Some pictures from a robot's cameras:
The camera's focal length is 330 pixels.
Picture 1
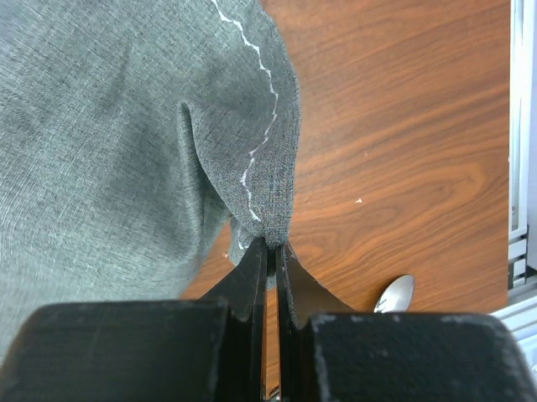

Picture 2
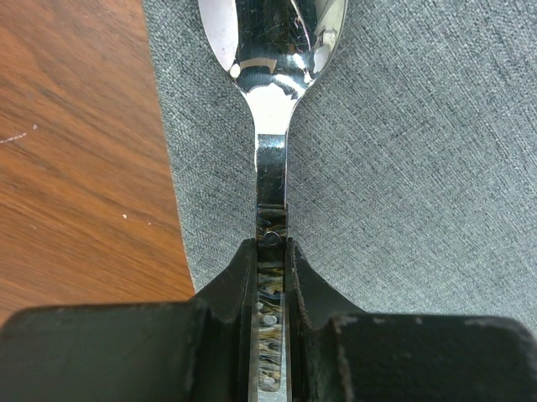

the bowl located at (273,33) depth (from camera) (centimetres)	9.2
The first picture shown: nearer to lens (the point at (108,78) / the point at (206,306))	point at (206,306)
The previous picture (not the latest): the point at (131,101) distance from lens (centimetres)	23.7
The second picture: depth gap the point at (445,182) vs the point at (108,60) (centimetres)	2.2
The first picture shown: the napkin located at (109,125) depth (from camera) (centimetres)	23.9
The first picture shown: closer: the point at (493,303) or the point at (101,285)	point at (101,285)
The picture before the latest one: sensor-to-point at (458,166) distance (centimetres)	30.1
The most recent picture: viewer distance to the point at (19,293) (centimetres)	19.6
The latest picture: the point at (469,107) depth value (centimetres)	12.2
